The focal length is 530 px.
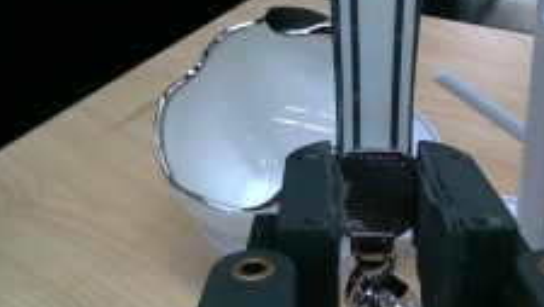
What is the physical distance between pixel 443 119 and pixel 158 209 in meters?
0.212

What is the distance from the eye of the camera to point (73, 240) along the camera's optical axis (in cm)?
36.5

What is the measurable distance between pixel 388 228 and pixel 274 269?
0.107ft

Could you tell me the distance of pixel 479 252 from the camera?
7.1 centimetres

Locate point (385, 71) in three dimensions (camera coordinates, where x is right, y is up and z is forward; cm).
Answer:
(2.0, 1.4, 8.9)

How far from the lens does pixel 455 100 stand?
38.9 cm

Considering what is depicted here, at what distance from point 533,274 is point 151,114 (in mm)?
431

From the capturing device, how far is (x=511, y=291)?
6.9 cm

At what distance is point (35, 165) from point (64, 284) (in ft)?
0.485

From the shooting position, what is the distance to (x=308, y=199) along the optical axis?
0.270ft

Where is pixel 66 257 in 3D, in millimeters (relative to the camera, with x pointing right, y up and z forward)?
(-131, -67, 354)

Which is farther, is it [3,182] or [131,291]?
[3,182]

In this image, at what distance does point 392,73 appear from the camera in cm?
8.9

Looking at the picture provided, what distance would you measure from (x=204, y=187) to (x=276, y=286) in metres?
0.244

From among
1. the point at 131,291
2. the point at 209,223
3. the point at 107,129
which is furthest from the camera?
the point at 107,129

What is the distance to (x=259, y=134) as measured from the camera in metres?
0.341

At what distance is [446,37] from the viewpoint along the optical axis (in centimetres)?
46.6

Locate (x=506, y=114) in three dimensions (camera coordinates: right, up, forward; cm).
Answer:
(10.4, 1.7, 22.3)

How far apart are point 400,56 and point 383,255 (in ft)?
0.119

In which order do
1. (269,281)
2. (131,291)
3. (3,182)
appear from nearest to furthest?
(269,281)
(131,291)
(3,182)

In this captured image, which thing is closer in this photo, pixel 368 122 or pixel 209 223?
pixel 368 122

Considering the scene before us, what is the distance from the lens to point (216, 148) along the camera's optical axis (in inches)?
13.20
